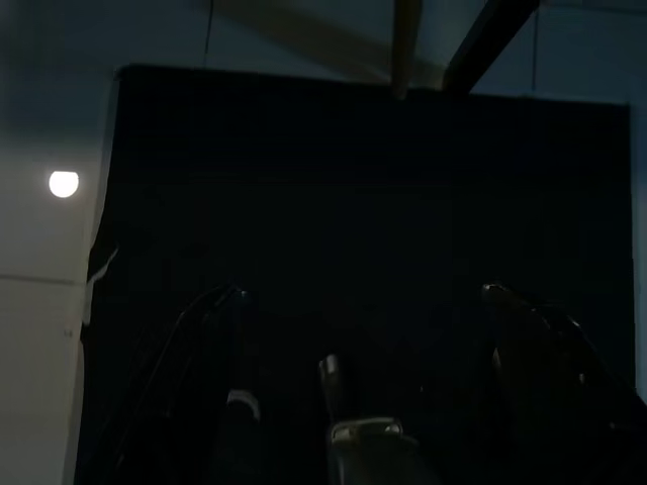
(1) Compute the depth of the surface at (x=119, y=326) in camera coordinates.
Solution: 67.2 centimeters.
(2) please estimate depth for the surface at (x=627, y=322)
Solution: Roughly 69.1 centimeters from the viewpoint.
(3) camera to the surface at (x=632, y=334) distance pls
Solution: Maybe 68.9 centimeters.
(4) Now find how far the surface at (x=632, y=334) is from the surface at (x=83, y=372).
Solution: Approximately 91.4 centimeters.
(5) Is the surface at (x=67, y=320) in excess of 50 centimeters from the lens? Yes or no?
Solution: yes
